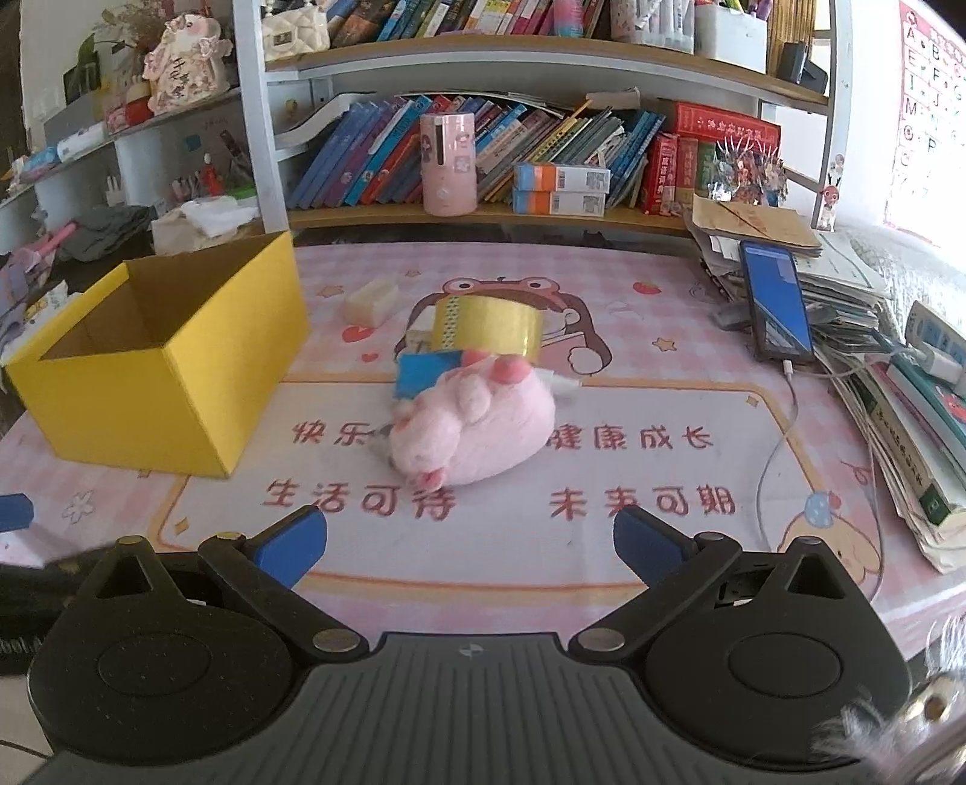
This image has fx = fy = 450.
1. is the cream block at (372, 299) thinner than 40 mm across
no
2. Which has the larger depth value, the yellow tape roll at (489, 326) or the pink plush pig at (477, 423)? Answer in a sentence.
Checking the yellow tape roll at (489, 326) against the pink plush pig at (477, 423), the farther from the camera turns out to be the yellow tape roll.
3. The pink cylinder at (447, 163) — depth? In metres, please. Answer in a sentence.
The camera sees the pink cylinder at (447, 163) at a depth of 0.603 m.
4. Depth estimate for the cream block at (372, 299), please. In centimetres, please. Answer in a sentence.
The estimated depth of the cream block at (372, 299) from the camera is 46.2 cm.
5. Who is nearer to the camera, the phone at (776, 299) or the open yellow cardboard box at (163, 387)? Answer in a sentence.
Comparing the phone at (776, 299) and the open yellow cardboard box at (163, 387), the smaller distance from the camera belongs to the open yellow cardboard box.
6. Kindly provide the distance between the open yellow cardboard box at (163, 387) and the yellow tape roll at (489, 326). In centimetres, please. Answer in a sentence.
The distance from the open yellow cardboard box at (163, 387) to the yellow tape roll at (489, 326) is 23.7 cm.
